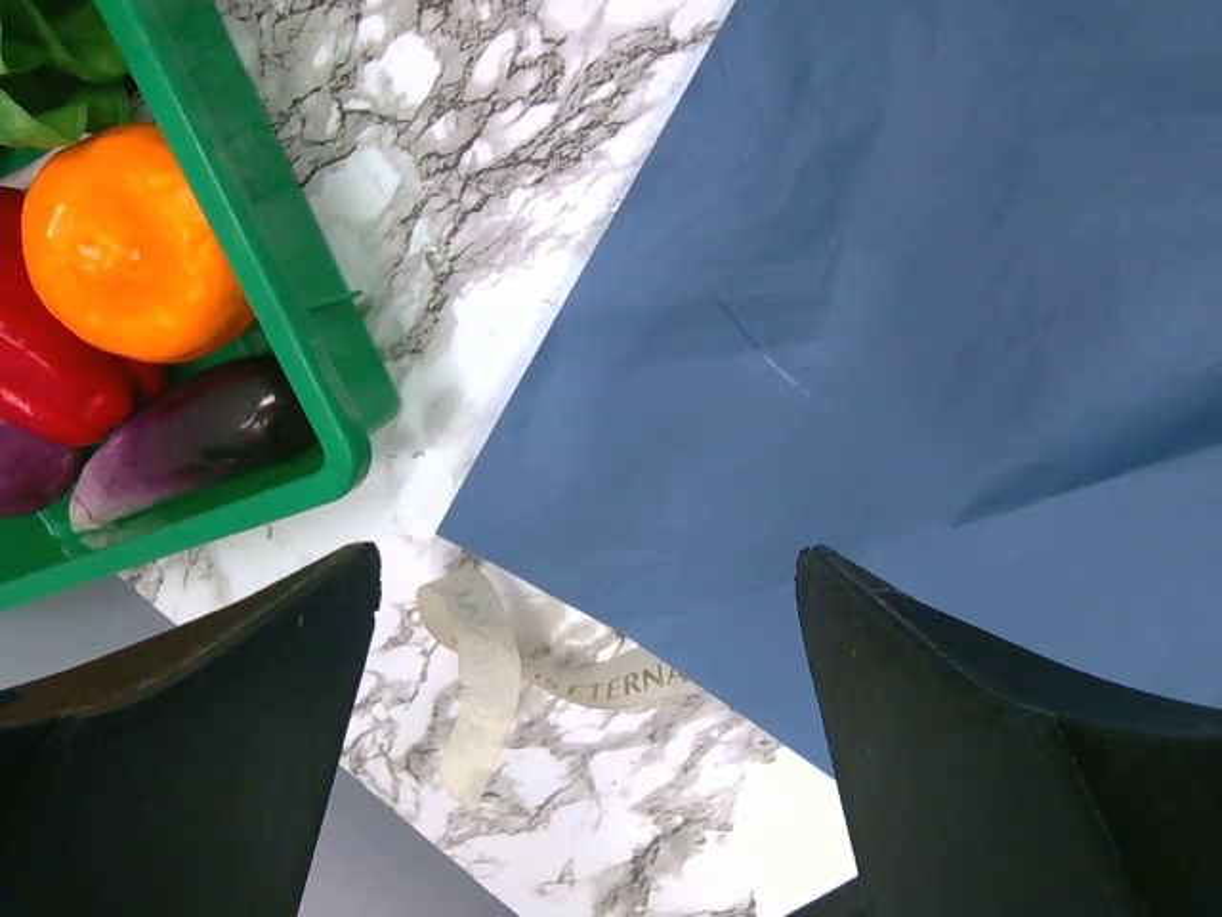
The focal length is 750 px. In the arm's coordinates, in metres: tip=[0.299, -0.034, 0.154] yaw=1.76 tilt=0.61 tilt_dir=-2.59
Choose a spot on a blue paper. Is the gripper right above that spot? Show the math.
Blue paper: at (892, 314)
Going straight down, the gripper lands at: (690, 407)
Gap right in the picture ~ 0.067 m
Gap up in the picture ~ 0.035 m
Picture right, in the arm's axes = (cos(yaw), sin(yaw)) = (cos(1.76), sin(1.76)) = (-0.188, 0.982)
Picture up, in the arm's axes = (-sin(yaw), cos(yaw)) = (-0.982, -0.188)
Move = gap right * picture right + gap up * picture up = 0.067 * (-0.188, 0.982) + 0.035 * (-0.982, -0.188) = (-0.047, 0.059) m
New position = tip + move = (0.299, -0.034) + (-0.047, 0.059) = (0.252, 0.025) m
Length of the move = sqrt((-0.047)**2 + 0.059**2) = 0.075 m
Lined up (within 0.02 m)? 0.075 >= 0.02, so no
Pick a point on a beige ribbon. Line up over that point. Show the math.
Beige ribbon: at (464, 616)
Going straight down, the gripper lands at: (690, 407)
Gap right in the picture ~ -0.084 m
Gap up in the picture ~ -0.083 m
Picture right, in the arm's axes = (cos(yaw), sin(yaw)) = (cos(1.76), sin(1.76)) = (-0.188, 0.982)
Picture up, in the arm's axes = (-sin(yaw), cos(yaw)) = (-0.982, -0.188)
Move = gap right * picture right + gap up * picture up = -0.084 * (-0.188, 0.982) + (-0.083) * (-0.982, -0.188) = (0.097, -0.067) m
New position = tip + move = (0.299, -0.034) + (0.097, -0.067) = (0.396, -0.101) m
Length of the move = sqrt(0.097**2 + (-0.067)**2) = 0.118 m
Already lined up (within 0.02 m)? 0.118 >= 0.02, so no
